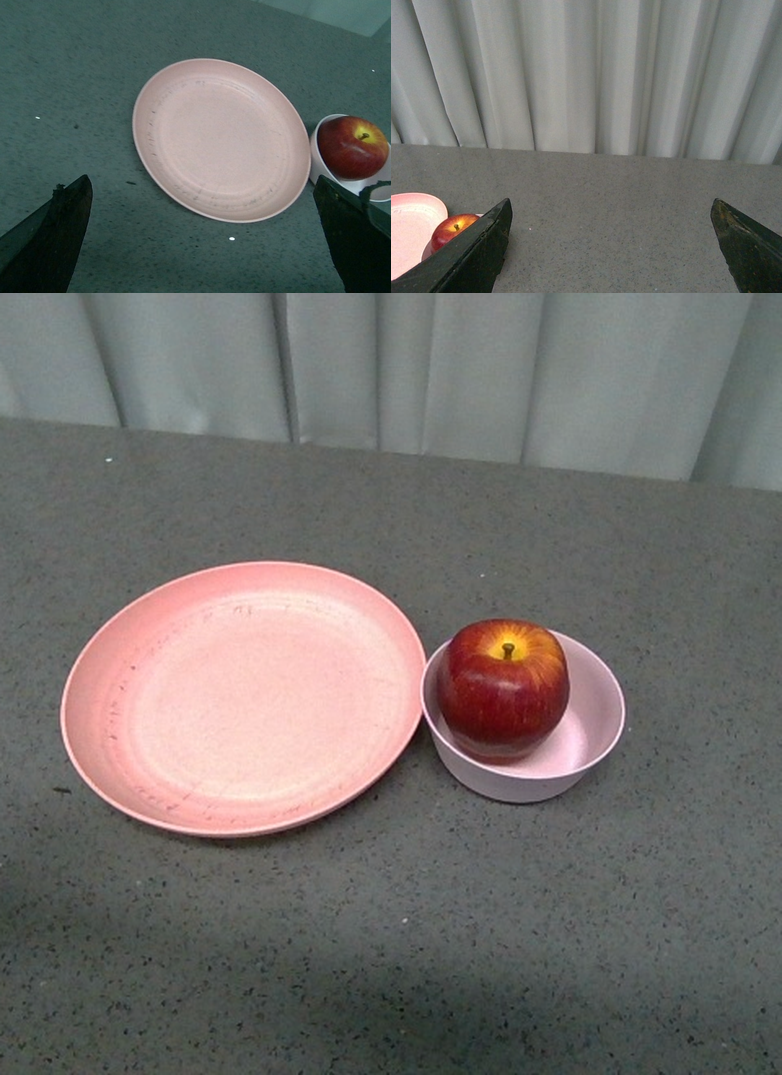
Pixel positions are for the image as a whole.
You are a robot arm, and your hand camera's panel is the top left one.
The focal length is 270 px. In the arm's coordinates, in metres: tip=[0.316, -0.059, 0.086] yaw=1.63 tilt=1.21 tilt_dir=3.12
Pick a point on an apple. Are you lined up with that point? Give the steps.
Apple: at (352, 147)
Spot straight below the gripper: (140, 282)
Gap right in the picture ≈ 0.221 m
Gap up in the picture ≈ 0.133 m
Picture right, in the arm's axes = (cos(yaw), sin(yaw)) = (cos(1.63), sin(1.63)) = (-0.059, 0.998)
Picture up, in the arm's axes = (-sin(yaw), cos(yaw)) = (-0.998, -0.059)
Move = gap right × picture right + gap up × picture up = 0.221 × (-0.059, 0.998) + 0.133 × (-0.998, -0.059) = (-0.146, 0.213) m
Target = tip + move = (0.316, -0.059) + (-0.146, 0.213) = (0.170, 0.154) m
Distance to move = √((-0.146)² + 0.213²) = 0.258 m
Lined up (within 0.02 m)? 0.258 ≥ 0.02, so no
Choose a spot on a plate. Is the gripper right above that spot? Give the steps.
Plate: at (220, 139)
Spot straight below the gripper: (140, 282)
Gap right in the picture ≈ 0.085 m
Gap up in the picture ≈ 0.163 m
Picture right, in the arm's axes = (cos(yaw), sin(yaw)) = (cos(1.63), sin(1.63)) = (-0.059, 0.998)
Picture up, in the arm's axes = (-sin(yaw), cos(yaw)) = (-0.998, -0.059)
Move = gap right × picture right + gap up × picture up = 0.085 × (-0.059, 0.998) + 0.163 × (-0.998, -0.059) = (-0.168, 0.075) m
Target = tip + move = (0.316, -0.059) + (-0.168, 0.075) = (0.148, 0.016) m
Distance to move = √((-0.168)² + 0.075²) = 0.184 m
Lined up (within 0.02 m)? 0.184 ≥ 0.02, so no
